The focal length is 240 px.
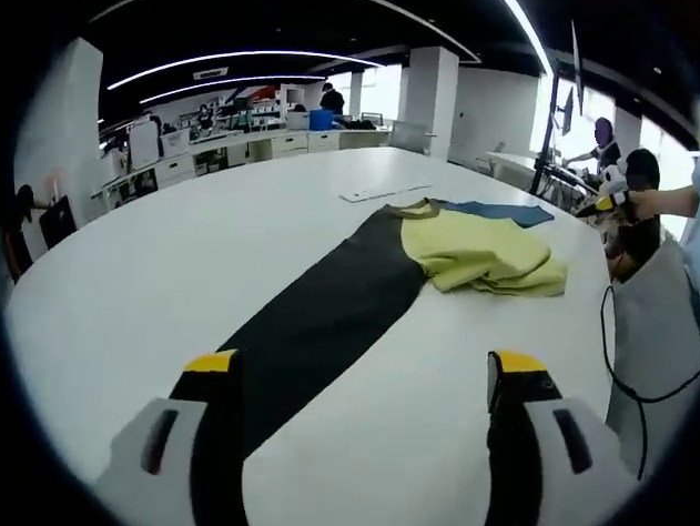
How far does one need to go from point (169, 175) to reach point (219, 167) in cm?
274.4

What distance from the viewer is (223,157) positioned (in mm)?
3731

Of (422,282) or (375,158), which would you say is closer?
(422,282)

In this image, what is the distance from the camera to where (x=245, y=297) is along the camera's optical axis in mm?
250

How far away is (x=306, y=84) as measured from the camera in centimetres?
585.8

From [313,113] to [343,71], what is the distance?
5.070 metres

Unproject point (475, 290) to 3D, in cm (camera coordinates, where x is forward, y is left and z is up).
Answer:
(26.9, -16.1, -3.6)

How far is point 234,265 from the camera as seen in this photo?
299mm

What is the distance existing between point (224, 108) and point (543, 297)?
6.241 meters

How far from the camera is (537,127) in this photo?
113.81 inches

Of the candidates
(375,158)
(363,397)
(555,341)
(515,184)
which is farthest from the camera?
(515,184)

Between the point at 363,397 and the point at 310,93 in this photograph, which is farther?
the point at 310,93

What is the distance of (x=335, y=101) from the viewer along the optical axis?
3715 mm

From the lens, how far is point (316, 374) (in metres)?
0.180

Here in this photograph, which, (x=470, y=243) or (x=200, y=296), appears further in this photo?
(x=470, y=243)

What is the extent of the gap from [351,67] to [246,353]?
24.577 ft

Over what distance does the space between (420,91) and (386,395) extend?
4872mm

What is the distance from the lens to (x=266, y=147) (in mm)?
2076

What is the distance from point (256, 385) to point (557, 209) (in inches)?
40.17

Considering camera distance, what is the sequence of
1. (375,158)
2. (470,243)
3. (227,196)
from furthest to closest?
1. (375,158)
2. (227,196)
3. (470,243)

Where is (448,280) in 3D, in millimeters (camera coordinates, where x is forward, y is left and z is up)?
(271, -122, -22)

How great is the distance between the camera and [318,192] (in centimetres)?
53.6

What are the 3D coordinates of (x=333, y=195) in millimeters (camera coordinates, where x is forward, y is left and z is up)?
(519, 39, 153)
